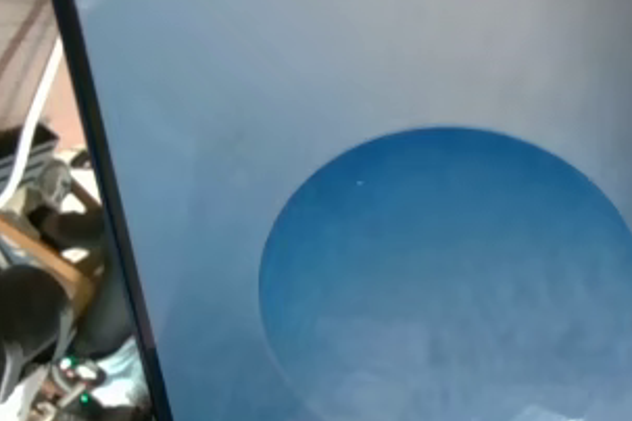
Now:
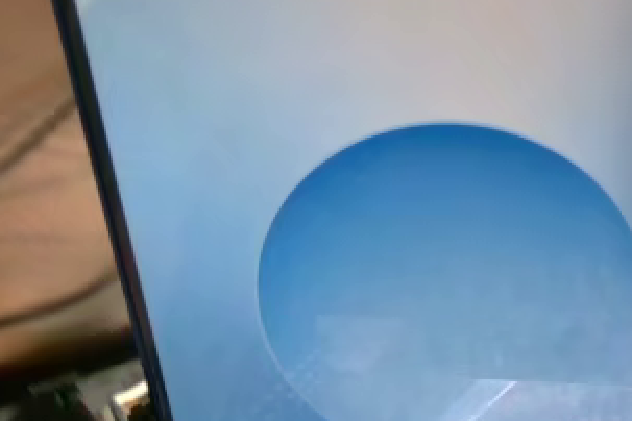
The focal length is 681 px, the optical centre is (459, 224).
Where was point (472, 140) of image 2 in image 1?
moved
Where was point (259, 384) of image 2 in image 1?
moved
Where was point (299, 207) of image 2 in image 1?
moved
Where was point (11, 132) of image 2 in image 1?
out of view
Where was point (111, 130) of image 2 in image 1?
moved
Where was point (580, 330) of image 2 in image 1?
moved
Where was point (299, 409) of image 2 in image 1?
moved
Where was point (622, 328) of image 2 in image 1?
moved
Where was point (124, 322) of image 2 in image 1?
out of view
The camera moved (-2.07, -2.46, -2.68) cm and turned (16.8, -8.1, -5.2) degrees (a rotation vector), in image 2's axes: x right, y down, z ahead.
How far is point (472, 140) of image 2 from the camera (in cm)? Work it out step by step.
Same point in image 1: it moved, so can't triangulate
Depth ≈ 7.1 cm
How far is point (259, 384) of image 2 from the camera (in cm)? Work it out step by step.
Same point in image 1: it moved, so can't triangulate
Depth ≈ 8.4 cm
